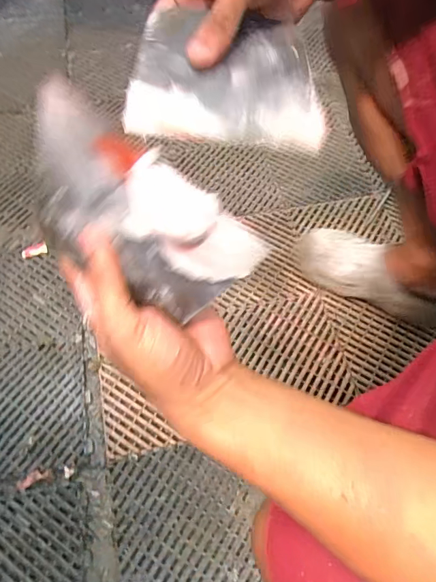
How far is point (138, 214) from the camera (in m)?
0.23
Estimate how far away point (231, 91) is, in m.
0.29
